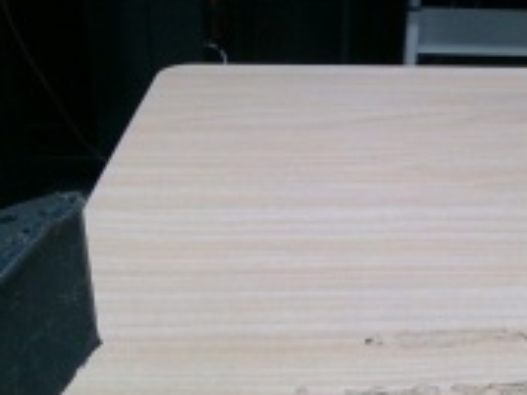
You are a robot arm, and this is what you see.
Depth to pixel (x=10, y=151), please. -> 146.1 centimetres
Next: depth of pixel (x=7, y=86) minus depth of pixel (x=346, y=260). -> 116.1 centimetres
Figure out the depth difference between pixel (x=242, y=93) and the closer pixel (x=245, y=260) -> 17.4 centimetres
